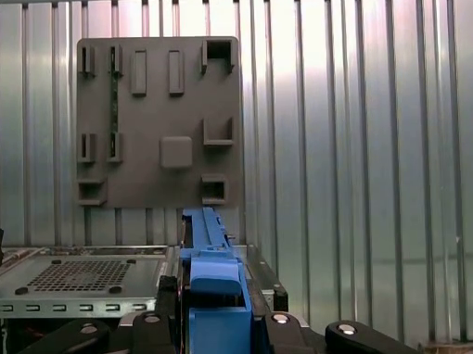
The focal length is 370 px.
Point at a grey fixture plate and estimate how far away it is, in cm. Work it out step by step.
Position in the image: (159, 112)
Edge pixels: (159, 38), (159, 206)
Apparent size = 206 - 38 = 168 px
Physical size ≈ 21.3 cm
Depth = focal length × physical size / apparent size = 370 × 21.3 / 168 = 46.9 cm
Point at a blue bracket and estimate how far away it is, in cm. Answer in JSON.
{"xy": [219, 330], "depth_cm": 11.8}
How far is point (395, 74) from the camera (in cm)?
47.3
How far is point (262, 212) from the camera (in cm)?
47.0
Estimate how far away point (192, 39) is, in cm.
46.6
